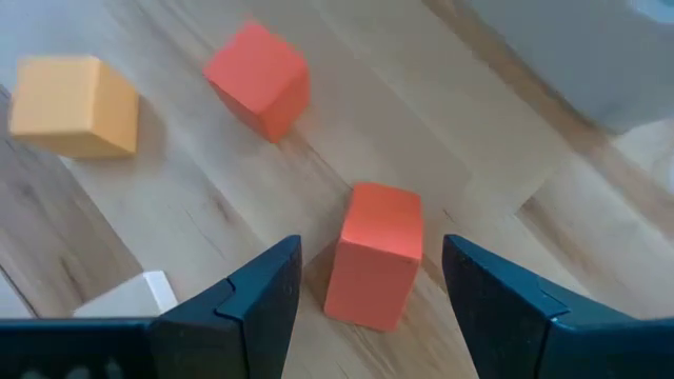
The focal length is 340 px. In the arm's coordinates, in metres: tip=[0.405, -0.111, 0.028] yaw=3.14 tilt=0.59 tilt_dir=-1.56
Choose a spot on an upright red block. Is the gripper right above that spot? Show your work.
Upright red block: at (375, 258)
Going straight down, the gripper lands at: (374, 250)
Offset right in the picture: about 0.001 m
Offset up in the picture: about -0.002 m
Picture right, in the arm's axes = (cos(yaw), sin(yaw)) = (cos(3.14), sin(3.14)) = (-1.000, 0.002)
Picture up, in the arm's axes = (-sin(yaw), cos(yaw)) = (-0.002, -1.000)
Move = offset right * picture right + offset up * picture up = 0.001 * (-1.000, 0.002) + (-0.002) * (-0.002, -1.000) = (-0.001, 0.002) m
Target = tip + move = (0.405, -0.111) + (-0.001, 0.002) = (0.404, -0.109) m
Distance to move = sqrt((-0.001)^2 + 0.002^2) = 0.002 m
Lined up (within 0.02 m)? 0.002 < 0.02, so yes
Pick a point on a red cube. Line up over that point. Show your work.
Red cube: at (258, 77)
Going straight down, the gripper lands at: (374, 250)
Offset right in the picture: about -0.042 m
Offset up in the picture: about 0.064 m
Picture right, in the arm's axes = (cos(yaw), sin(yaw)) = (cos(3.14), sin(3.14)) = (-1.000, 0.002)
Picture up, in the arm's axes = (-sin(yaw), cos(yaw)) = (-0.002, -1.000)
Move = offset right * picture right + offset up * picture up = -0.042 * (-1.000, 0.002) + 0.064 * (-0.002, -1.000) = (0.042, -0.064) m
Target = tip + move = (0.405, -0.111) + (0.042, -0.064) = (0.447, -0.175) m
Distance to move = sqrt(0.042^2 + (-0.064)^2) = 0.077 m
Lined up before the move (within 0.02 m)? 0.077 >= 0.02, so no
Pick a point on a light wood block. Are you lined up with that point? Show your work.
Light wood block: at (130, 295)
Going straight down, the gripper lands at: (374, 250)
Offset right in the picture: about -0.091 m
Offset up in the picture: about -0.016 m
Picture right, in the arm's axes = (cos(yaw), sin(yaw)) = (cos(3.14), sin(3.14)) = (-1.000, 0.002)
Picture up, in the arm's axes = (-sin(yaw), cos(yaw)) = (-0.002, -1.000)
Move = offset right * picture right + offset up * picture up = -0.091 * (-1.000, 0.002) + (-0.016) * (-0.002, -1.000) = (0.091, 0.016) m
Target = tip + move = (0.405, -0.111) + (0.091, 0.016) = (0.496, -0.095) m
Distance to move = sqrt(0.091^2 + 0.016^2) = 0.092 m
Lined up (within 0.02 m)? 0.092 >= 0.02, so no
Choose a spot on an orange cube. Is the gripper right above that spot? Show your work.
Orange cube: at (73, 105)
Going straight down, the gripper lands at: (374, 250)
Offset right in the picture: about -0.109 m
Offset up in the picture: about 0.052 m
Picture right, in the arm's axes = (cos(yaw), sin(yaw)) = (cos(3.14), sin(3.14)) = (-1.000, 0.002)
Picture up, in the arm's axes = (-sin(yaw), cos(yaw)) = (-0.002, -1.000)
Move = offset right * picture right + offset up * picture up = -0.109 * (-1.000, 0.002) + 0.052 * (-0.002, -1.000) = (0.109, -0.052) m
Target = tip + move = (0.405, -0.111) + (0.109, -0.052) = (0.514, -0.163) m
Distance to move = sqrt(0.109^2 + (-0.052)^2) = 0.121 m
Lined up (within 0.02 m)? 0.121 >= 0.02, so no
